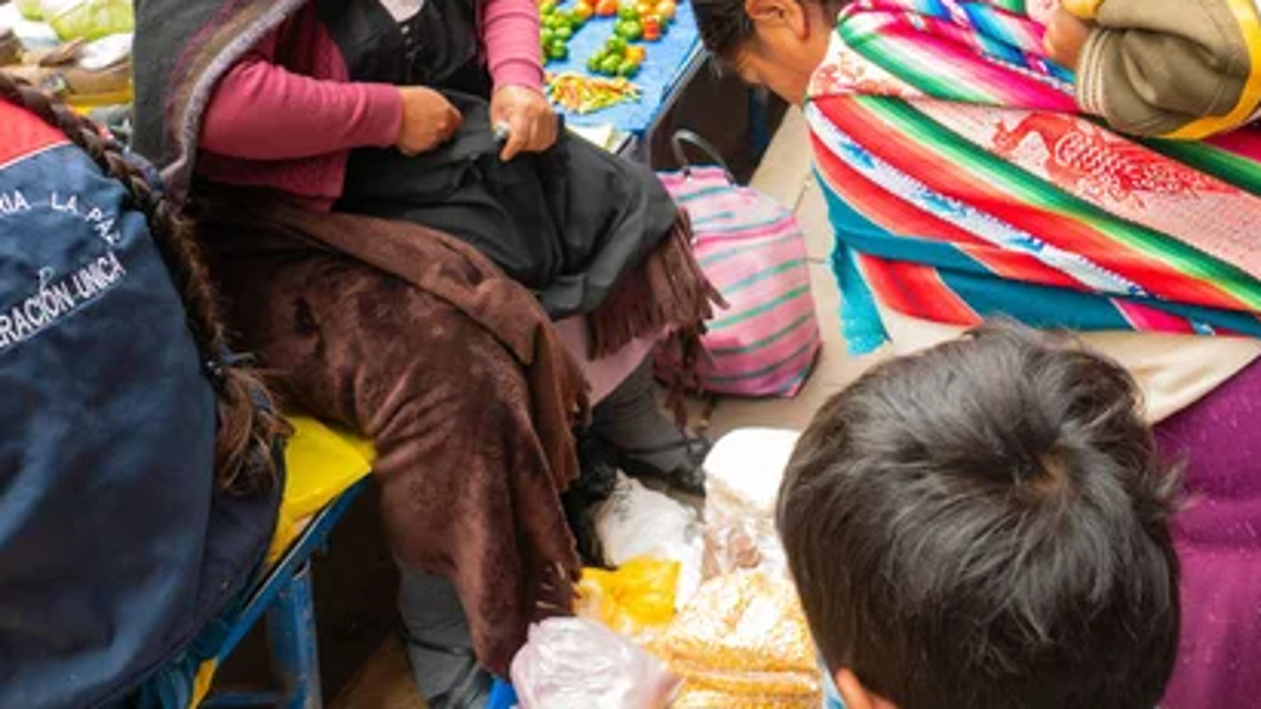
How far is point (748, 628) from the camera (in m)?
2.39
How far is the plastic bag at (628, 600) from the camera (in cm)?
270.7
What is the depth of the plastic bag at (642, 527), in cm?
295.1
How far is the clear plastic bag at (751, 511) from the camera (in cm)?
267.2
